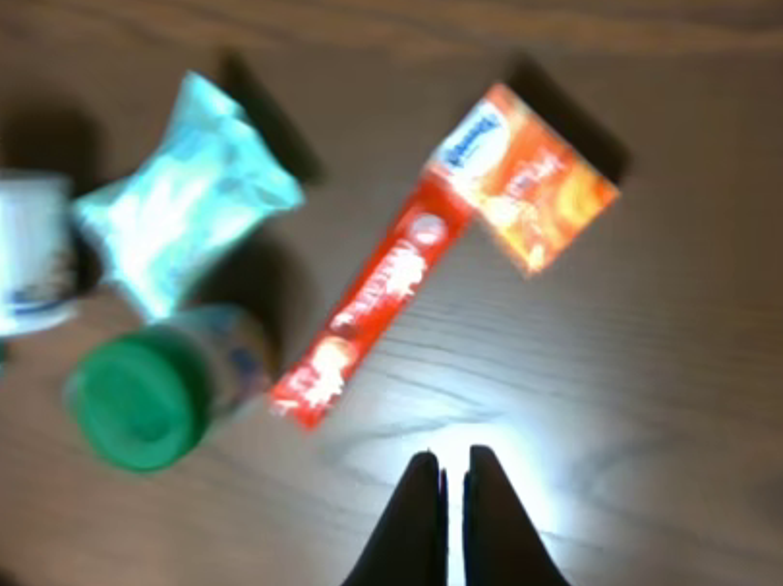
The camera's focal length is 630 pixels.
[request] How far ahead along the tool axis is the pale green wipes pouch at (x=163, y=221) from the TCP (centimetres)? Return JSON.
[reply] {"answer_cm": 23.7}
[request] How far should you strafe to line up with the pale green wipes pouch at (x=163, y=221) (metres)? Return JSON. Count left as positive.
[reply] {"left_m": 0.148}
